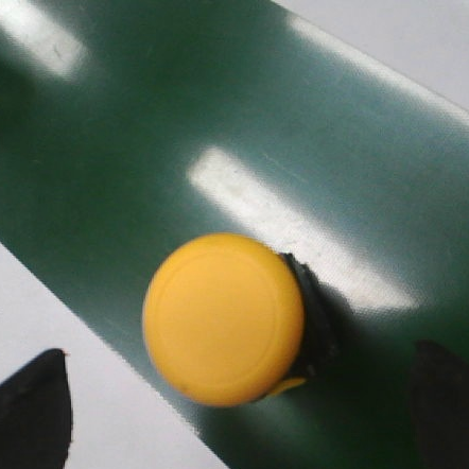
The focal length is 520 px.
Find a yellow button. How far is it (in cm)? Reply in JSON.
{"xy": [223, 313], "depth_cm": 11.7}
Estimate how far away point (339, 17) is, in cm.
27.6
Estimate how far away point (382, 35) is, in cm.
26.8
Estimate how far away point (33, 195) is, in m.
0.227
